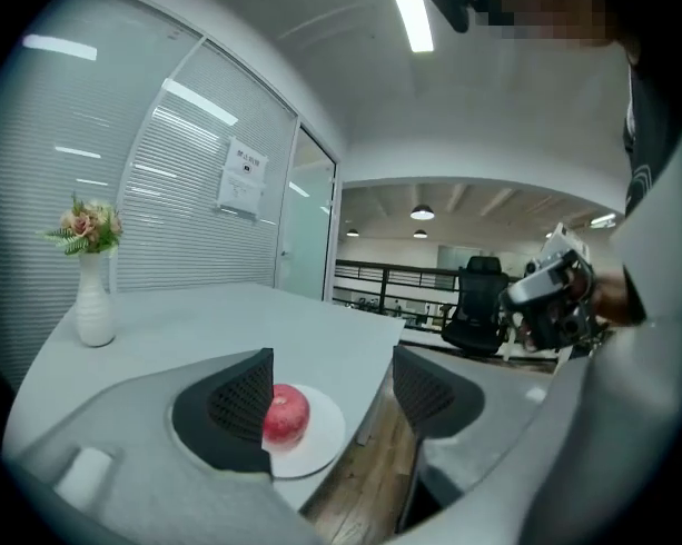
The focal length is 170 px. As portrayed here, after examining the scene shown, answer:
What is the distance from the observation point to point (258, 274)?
122.3cm

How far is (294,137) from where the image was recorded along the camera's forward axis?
1.286 metres

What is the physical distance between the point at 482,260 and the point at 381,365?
175.7 centimetres

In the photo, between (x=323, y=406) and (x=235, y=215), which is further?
(x=235, y=215)

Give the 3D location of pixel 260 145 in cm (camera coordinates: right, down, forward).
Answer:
(-61.1, -97.3, 101.7)

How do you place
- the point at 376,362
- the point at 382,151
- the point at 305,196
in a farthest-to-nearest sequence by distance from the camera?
the point at 382,151
the point at 305,196
the point at 376,362

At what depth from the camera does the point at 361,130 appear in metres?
2.137

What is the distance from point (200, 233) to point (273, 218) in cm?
59.0

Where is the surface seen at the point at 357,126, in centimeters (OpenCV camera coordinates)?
(27.4, -234.4, 215.7)

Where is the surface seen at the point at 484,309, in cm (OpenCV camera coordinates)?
(140.7, 37.5, 134.3)

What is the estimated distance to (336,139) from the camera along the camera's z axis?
194.3cm

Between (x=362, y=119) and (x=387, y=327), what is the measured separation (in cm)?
307.6

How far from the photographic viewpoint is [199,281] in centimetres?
81.4

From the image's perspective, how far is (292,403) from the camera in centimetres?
16.1

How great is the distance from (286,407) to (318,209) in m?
2.058

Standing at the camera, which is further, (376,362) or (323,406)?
(376,362)

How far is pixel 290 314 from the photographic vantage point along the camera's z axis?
2.059 feet

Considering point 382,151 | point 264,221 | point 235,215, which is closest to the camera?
point 235,215

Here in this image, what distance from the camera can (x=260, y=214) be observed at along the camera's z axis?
1162mm

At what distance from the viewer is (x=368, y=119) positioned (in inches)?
81.53

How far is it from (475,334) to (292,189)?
219.2 cm

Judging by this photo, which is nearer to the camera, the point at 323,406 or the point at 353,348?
the point at 323,406

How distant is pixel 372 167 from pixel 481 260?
1.808 metres
